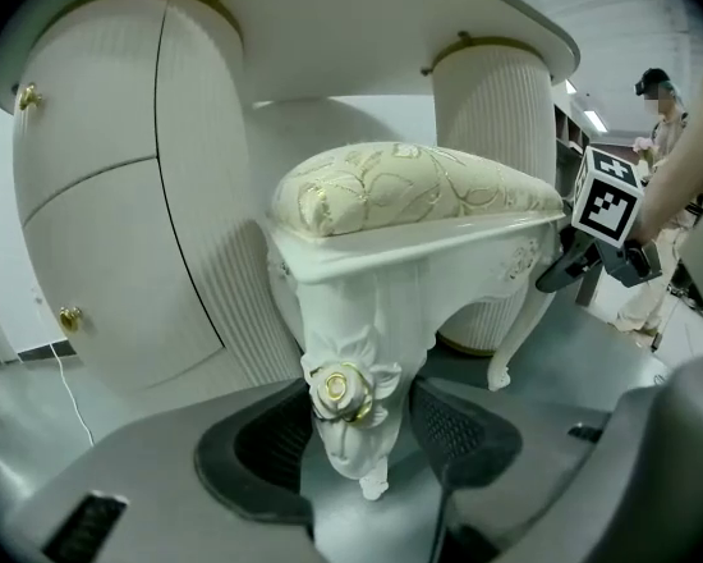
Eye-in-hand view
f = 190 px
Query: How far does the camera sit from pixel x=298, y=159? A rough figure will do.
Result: about 22in
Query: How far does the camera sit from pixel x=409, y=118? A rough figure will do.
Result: about 22in
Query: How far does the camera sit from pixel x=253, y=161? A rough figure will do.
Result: about 20in
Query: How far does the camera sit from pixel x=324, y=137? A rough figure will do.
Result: about 21in
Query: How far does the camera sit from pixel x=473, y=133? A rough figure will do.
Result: about 12in
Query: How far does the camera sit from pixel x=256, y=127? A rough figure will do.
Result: about 19in
